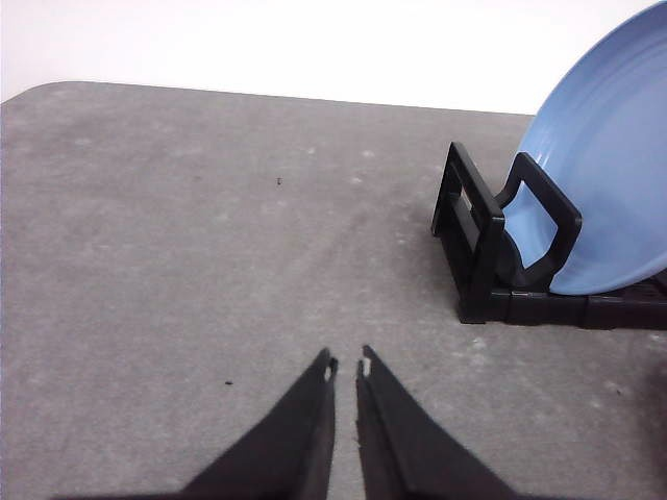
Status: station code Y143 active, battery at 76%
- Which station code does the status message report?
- Y143
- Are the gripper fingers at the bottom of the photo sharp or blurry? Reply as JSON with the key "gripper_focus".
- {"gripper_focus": "blurry"}
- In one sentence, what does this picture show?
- A light blue plate stands in a black rack on a grey surface, with dark gripper fingers blurred in the foreground.
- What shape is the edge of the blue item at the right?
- Curved, like part of a circle
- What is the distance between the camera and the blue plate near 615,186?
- Around 321 millimeters
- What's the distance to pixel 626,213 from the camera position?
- Around 305 millimeters
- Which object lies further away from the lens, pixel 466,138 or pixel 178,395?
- Pixel 466,138
